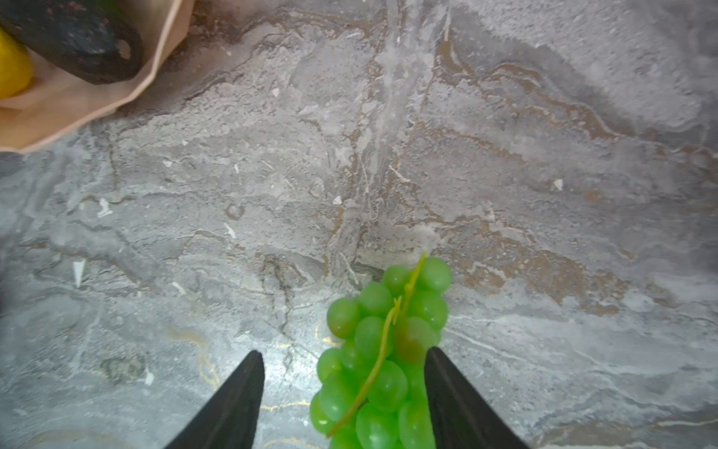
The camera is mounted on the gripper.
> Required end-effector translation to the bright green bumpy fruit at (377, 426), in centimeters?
2 cm to the right, then 3 cm down, then 0 cm back
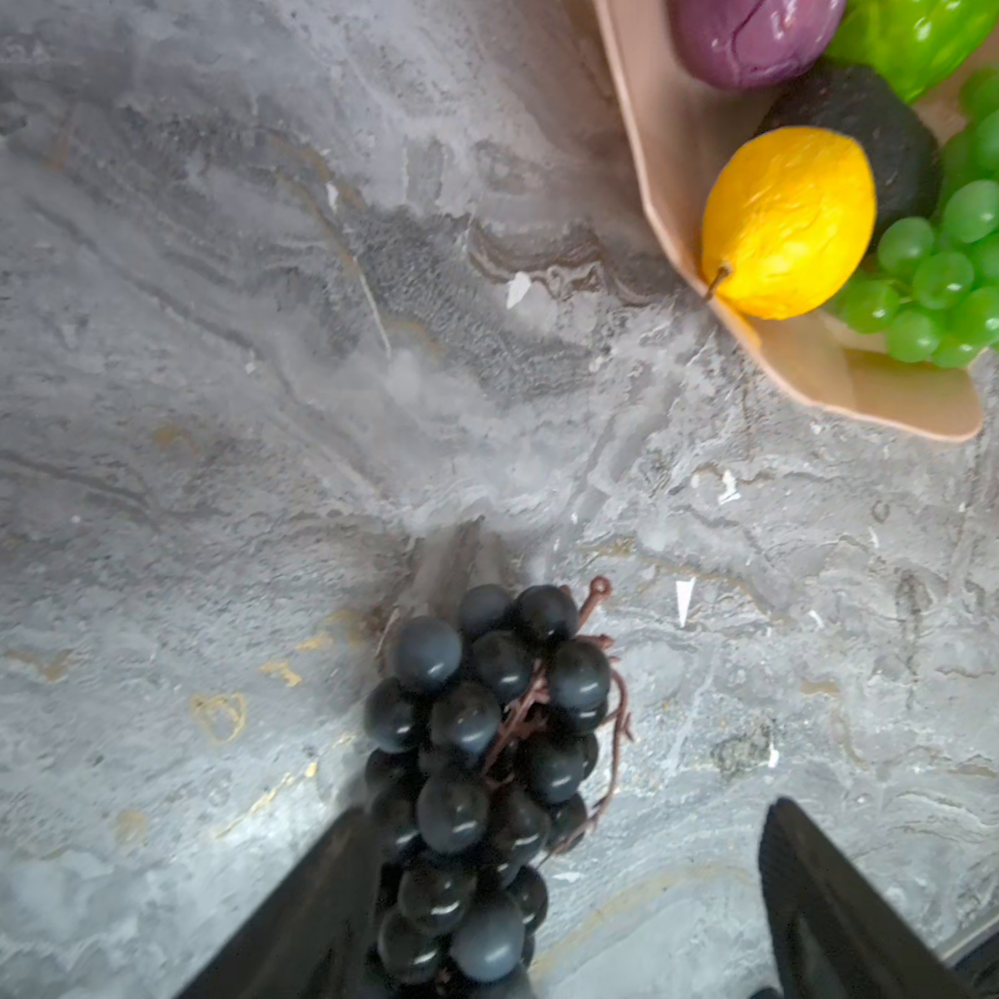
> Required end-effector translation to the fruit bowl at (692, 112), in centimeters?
5 cm to the right, then 12 cm up, then 19 cm forward
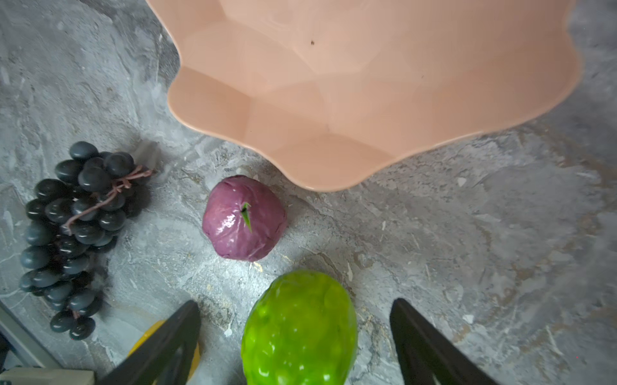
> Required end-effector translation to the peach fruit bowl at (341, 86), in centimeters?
4 cm to the right, then 8 cm up, then 11 cm forward
